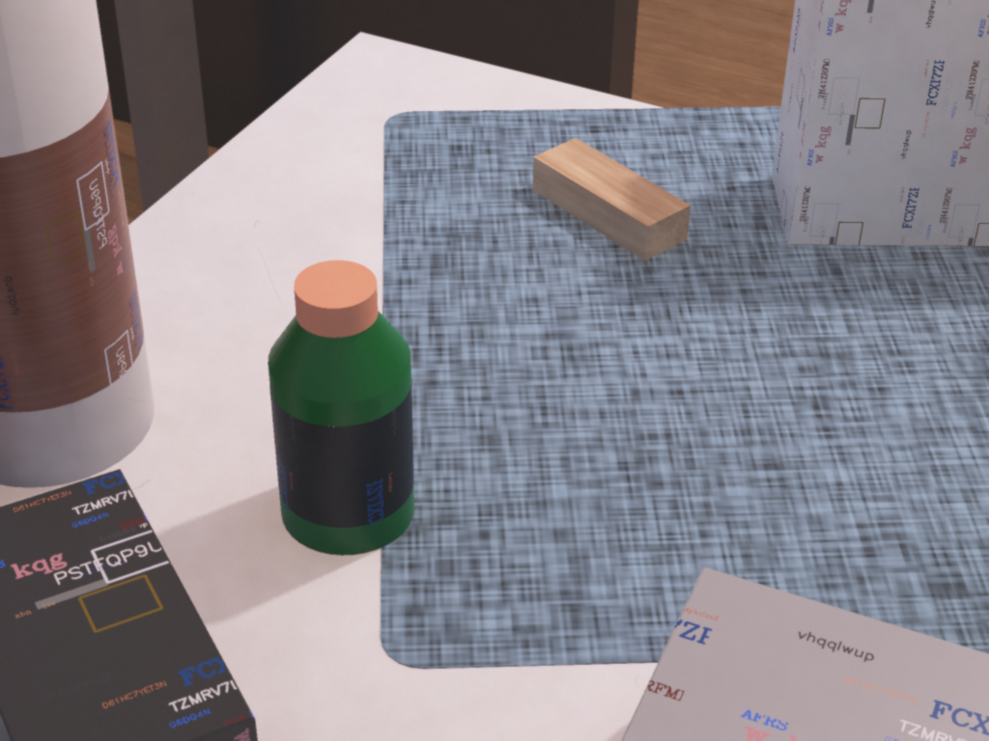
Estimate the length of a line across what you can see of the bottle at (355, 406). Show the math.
Actual size ≈ 5.2 cm
Endpoints: (272, 409), (412, 405)
Size in pixels = sqrt((412 - 272)^2 + (409 - 405)^2) = 140 px
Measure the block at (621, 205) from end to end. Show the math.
Actual size ≈ 8.8 cm
Endpoints: (536, 155), (682, 241)
Size in pixels = sqrt((682 - 536)^2 + (241 - 155)^2) = 169 px
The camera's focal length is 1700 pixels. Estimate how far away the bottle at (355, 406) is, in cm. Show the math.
Distance from the camera = focal length * actual size / size in pixels = 1700 * 5.2 / 140 = 63.1 cm
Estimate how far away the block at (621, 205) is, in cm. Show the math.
Distance from the camera = focal length * actual size / size in pixels = 1700 * 8.8 / 169 = 88.5 cm
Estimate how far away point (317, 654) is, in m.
0.624
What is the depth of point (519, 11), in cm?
194.3
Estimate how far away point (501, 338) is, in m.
0.773
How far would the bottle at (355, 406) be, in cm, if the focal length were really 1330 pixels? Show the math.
Distance from the camera = focal length * actual size / size in pixels = 1330 * 5.2 / 140 = 49.4 cm
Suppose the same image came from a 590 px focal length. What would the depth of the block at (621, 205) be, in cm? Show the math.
Distance from the camera = focal length * actual size / size in pixels = 590 * 8.8 / 169 = 30.7 cm
